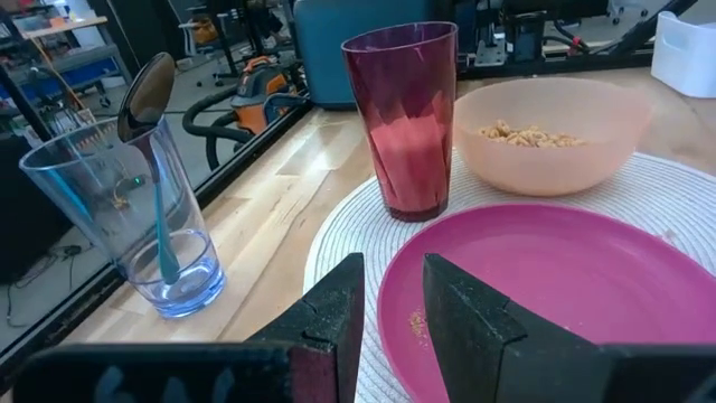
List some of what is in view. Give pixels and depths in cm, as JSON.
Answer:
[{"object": "blue-handled spoon", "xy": [160, 213], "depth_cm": 24.8}]

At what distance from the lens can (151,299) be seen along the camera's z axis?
0.923 ft

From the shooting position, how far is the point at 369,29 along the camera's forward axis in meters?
0.52

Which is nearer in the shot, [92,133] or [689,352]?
[689,352]

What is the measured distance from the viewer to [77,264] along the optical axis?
1.82m

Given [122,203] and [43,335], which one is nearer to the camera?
[122,203]

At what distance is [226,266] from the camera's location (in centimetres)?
33.7

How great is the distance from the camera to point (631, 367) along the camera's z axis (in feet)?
0.12

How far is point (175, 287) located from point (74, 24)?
15.011ft

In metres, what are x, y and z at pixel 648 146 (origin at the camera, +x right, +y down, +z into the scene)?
(0.309, -0.064, 0.386)

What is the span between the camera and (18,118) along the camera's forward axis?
2803 mm

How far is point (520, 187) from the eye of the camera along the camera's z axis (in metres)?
0.32

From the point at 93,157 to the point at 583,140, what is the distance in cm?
43.0

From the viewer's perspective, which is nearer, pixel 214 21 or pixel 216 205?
pixel 216 205

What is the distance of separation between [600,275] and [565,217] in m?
0.05

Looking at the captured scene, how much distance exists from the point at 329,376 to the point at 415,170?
0.26 m

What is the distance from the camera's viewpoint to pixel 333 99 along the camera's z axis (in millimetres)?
602

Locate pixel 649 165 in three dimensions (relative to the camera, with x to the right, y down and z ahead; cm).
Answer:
(28.4, -3.9, 35.4)
